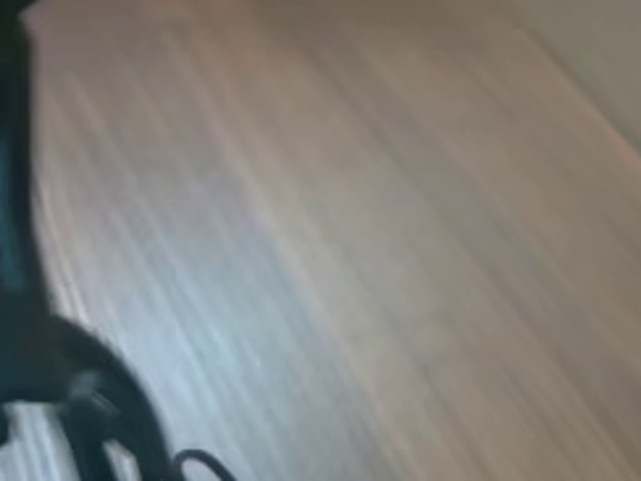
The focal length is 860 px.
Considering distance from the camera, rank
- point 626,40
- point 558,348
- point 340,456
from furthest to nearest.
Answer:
point 626,40 > point 558,348 > point 340,456

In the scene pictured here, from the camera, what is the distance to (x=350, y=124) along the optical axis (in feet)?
2.403

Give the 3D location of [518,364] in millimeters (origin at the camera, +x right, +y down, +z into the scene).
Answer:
(137, 85, 574)

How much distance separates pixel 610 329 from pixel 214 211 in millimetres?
303

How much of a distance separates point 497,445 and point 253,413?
15.4 centimetres

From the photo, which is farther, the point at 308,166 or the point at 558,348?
the point at 308,166

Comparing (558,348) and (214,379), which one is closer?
(214,379)

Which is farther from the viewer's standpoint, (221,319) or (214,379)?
(221,319)

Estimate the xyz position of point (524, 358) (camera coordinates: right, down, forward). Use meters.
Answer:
(0.142, 0.082, 0.579)

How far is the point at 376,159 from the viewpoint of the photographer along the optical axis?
707mm

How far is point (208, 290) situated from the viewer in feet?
1.885

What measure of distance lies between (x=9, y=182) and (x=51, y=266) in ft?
1.455

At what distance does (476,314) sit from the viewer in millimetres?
600

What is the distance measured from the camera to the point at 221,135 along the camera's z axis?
693 mm

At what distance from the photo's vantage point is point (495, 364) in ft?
1.870

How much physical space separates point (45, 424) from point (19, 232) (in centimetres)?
37.5

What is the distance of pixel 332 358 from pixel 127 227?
0.171 m

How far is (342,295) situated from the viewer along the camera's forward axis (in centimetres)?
59.1

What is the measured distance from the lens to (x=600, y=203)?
71.9 cm

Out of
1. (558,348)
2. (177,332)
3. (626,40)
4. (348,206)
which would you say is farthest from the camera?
(626,40)

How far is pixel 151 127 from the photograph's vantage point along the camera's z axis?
0.685 metres

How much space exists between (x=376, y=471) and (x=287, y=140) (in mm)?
304

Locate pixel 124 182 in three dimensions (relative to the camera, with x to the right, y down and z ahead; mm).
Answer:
(-137, -39, 636)
